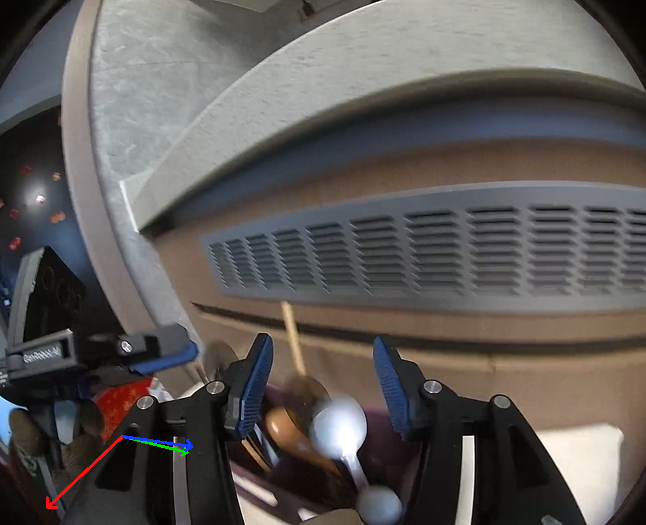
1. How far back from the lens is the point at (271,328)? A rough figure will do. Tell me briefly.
Roughly 296 mm from the viewpoint.
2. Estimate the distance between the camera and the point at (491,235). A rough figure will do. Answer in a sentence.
The camera is 117 mm from the point at (491,235).
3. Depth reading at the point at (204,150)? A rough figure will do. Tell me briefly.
173 mm, roughly.
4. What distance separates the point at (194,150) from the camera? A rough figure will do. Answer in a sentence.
That's 179 mm.
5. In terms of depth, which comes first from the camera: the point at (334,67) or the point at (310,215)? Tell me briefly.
Should be the point at (334,67).
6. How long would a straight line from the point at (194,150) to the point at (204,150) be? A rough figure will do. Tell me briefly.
Estimated: 17 mm.
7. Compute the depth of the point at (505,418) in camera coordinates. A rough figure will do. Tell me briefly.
53 mm or so.
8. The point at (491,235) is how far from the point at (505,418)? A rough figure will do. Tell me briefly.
Roughly 101 mm.
